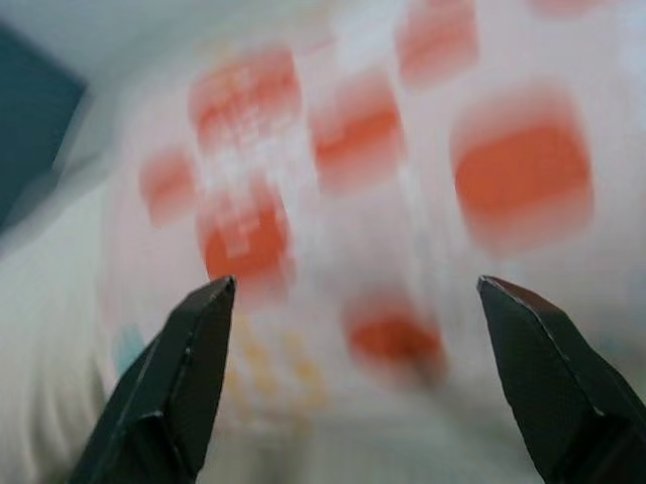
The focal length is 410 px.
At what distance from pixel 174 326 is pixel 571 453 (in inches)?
3.07

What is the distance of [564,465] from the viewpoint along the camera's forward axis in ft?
0.247

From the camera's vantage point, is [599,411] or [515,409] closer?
[599,411]

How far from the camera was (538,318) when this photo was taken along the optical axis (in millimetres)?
85

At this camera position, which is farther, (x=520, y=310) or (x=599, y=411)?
(x=520, y=310)

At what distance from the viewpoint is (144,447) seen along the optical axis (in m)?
0.067

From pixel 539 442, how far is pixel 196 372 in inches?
2.76

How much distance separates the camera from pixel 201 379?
8.2 cm

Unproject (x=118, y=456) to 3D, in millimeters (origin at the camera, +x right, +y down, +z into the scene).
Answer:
(-31, 33, 61)

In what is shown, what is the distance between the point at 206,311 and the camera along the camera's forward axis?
88 millimetres

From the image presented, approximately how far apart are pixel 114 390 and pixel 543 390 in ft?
0.264

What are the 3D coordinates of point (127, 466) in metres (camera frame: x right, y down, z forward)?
(-0.030, 0.035, 0.063)

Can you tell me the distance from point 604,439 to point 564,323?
23mm

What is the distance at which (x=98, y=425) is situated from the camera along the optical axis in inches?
2.60

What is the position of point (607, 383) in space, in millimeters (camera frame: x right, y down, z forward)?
(49, 25, 70)

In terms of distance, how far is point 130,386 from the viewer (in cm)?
7.2

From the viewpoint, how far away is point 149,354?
3.04 inches

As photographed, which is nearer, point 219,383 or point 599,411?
point 599,411

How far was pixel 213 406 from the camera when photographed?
0.089 metres
